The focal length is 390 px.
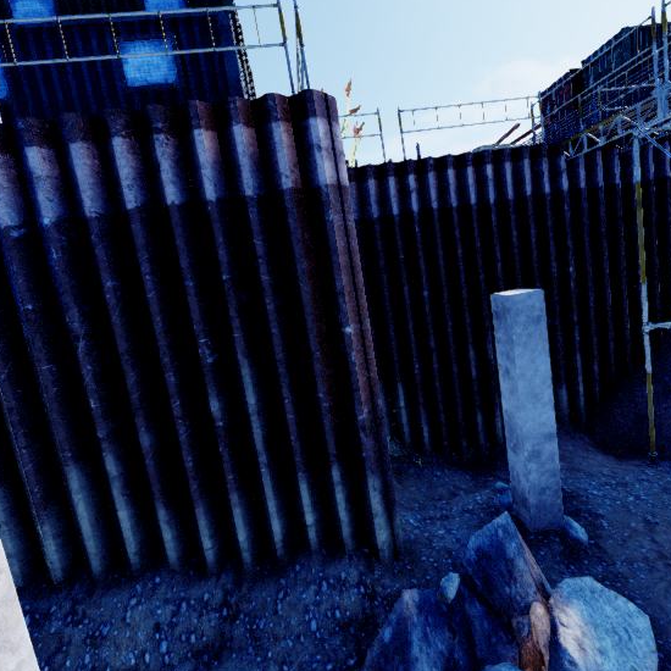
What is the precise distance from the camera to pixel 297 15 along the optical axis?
5382mm

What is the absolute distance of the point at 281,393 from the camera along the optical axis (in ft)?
18.5

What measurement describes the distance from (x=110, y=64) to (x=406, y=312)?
7.71m

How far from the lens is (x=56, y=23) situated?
22.7ft

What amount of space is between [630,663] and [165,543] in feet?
19.0

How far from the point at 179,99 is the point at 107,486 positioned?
21.8 ft

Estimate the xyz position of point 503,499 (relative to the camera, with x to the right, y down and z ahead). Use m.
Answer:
(3.24, 3.15, 7.44)

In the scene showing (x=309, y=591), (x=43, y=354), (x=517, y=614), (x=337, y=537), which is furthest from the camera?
(x=337, y=537)

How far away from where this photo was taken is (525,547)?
15.9 ft

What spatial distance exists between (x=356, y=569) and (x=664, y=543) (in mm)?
5106

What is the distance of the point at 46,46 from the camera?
274 inches

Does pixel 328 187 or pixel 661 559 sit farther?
pixel 661 559

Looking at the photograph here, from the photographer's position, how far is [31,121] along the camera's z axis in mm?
4904

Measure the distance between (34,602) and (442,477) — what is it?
7.69m

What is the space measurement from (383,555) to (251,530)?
2.06 m

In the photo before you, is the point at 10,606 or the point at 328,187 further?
the point at 328,187

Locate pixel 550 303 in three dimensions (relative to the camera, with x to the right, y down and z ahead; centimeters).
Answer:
(575, -87, 1007)

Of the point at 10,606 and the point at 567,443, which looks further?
the point at 567,443

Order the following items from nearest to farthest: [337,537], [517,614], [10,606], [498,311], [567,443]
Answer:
[10,606]
[517,614]
[337,537]
[498,311]
[567,443]

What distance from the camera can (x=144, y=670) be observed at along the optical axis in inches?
203

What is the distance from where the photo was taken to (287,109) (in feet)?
17.1

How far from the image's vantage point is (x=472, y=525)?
720cm

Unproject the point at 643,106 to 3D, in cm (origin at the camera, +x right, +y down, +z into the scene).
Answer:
(646, -480, 771)
